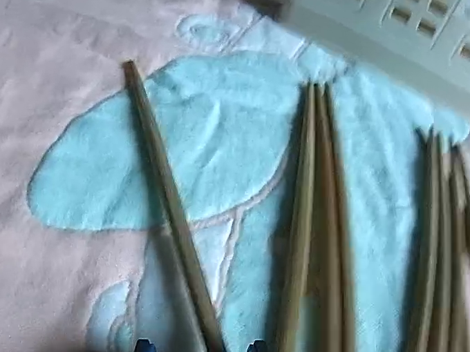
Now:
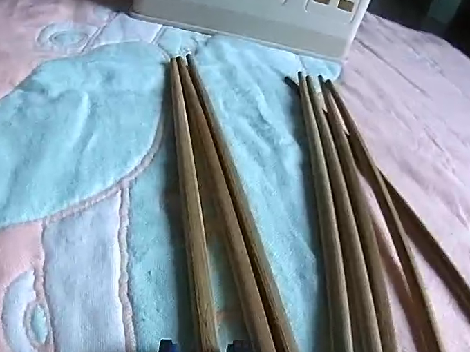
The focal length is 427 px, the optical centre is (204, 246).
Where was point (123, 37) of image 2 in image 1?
[264, 46]
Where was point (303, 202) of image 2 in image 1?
[404, 275]
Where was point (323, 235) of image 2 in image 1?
[413, 312]
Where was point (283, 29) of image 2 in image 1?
[423, 75]
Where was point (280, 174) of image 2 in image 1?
[389, 240]
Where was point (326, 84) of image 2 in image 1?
[455, 147]
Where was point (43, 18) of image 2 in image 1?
[187, 5]
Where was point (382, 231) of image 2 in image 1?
[468, 321]
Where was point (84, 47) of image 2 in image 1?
[223, 48]
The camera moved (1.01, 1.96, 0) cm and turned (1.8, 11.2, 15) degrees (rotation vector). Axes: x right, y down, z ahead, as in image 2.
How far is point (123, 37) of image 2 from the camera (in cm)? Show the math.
Match in image 1: (264, 46)
Lens distortion: too large to triangulate
Estimated depth ≈ 27.4 cm
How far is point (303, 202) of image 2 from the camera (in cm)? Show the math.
Match in image 1: (404, 275)
Lens distortion: too large to triangulate
Estimated depth ≈ 19.3 cm
